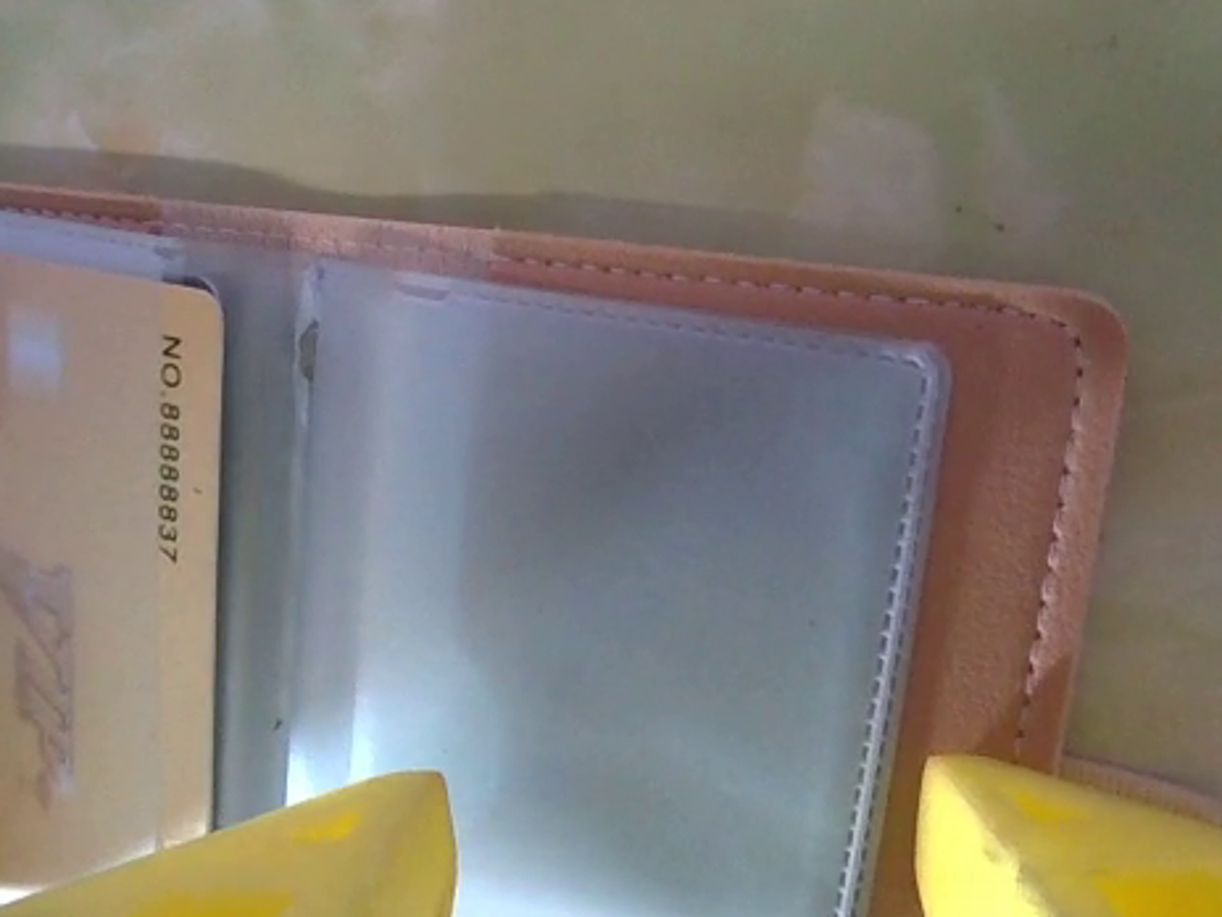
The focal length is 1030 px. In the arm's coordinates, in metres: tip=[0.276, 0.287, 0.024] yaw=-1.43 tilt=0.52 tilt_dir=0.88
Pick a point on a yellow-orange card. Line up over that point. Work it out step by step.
Yellow-orange card: pixel (53, 415)
Where the gripper would land: (720, 769)
Error right in the image ≈ -0.078 m
Error up in the image ≈ 0.036 m
Image right, in the arm's axes = (cos(yaw), sin(yaw)) = (cos(-1.43), sin(-1.43)) = (0.140, -0.990)
Image up, in the arm's axes = (-sin(yaw), cos(yaw)) = (0.990, 0.140)
Move = error right · image right + error up · image up = -0.078 · (0.140, -0.990) + 0.036 · (0.990, 0.140) = (0.025, 0.082) m
Goal = tip + move = (0.276, 0.287) + (0.025, 0.082) = (0.301, 0.369) m
Distance to move = √(0.025² + 0.082²) = 0.086 m
Already lined up (within 0.02 m)? 0.086 ≥ 0.02, so no
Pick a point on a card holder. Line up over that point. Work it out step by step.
Card holder: pixel (601, 533)
Where the gripper would land: (720, 769)
Error right in the image ≈ -0.012 m
Error up in the image ≈ 0.024 m
Image right, in the arm's axes = (cos(yaw), sin(yaw)) = (cos(-1.43), sin(-1.43)) = (0.140, -0.990)
Image up, in the arm's axes = (-sin(yaw), cos(yaw)) = (0.990, 0.140)
Move = error right · image right + error up · image up = -0.012 · (0.140, -0.990) + 0.024 · (0.990, 0.140) = (0.022, 0.015) m
Goal = tip + move = (0.276, 0.287) + (0.022, 0.015) = (0.298, 0.302) m
Distance to move = √(0.022² + 0.015²) = 0.027 m
Already lined up (within 0.02 m)? 0.027 ≥ 0.02, so no
